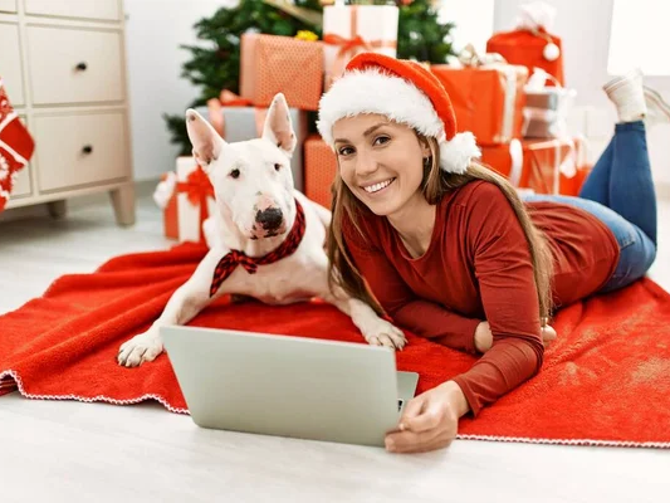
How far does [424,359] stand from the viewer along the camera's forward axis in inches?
53.6

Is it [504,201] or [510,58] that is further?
[510,58]

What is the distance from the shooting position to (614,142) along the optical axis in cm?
194

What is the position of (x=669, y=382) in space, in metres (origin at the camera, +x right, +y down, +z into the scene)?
(0.59, 0.23, 1.24)

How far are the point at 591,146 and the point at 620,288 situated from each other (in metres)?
1.45

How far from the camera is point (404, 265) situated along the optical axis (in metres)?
1.41

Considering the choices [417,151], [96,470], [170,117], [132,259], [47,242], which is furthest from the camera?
[170,117]

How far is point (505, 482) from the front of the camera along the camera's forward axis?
0.99 m

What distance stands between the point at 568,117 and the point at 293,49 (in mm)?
1306

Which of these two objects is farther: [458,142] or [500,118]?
[500,118]

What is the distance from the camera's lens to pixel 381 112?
1.18m

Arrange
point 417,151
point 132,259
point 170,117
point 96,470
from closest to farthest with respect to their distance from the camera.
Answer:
1. point 96,470
2. point 417,151
3. point 132,259
4. point 170,117

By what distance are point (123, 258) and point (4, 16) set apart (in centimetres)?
88

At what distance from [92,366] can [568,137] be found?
6.71 feet

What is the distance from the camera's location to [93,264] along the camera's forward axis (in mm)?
2180

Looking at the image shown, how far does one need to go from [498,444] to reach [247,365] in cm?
41

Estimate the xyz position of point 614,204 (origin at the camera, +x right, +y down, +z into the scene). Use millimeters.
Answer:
(770, -130, 1924)

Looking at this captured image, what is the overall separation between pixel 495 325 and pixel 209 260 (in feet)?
2.22

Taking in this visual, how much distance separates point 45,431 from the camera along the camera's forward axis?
3.78ft

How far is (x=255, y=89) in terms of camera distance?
95.7 inches

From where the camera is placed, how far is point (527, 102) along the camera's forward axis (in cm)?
258

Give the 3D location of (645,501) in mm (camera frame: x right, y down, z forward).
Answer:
(416, 334, 934)

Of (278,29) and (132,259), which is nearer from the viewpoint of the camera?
(132,259)
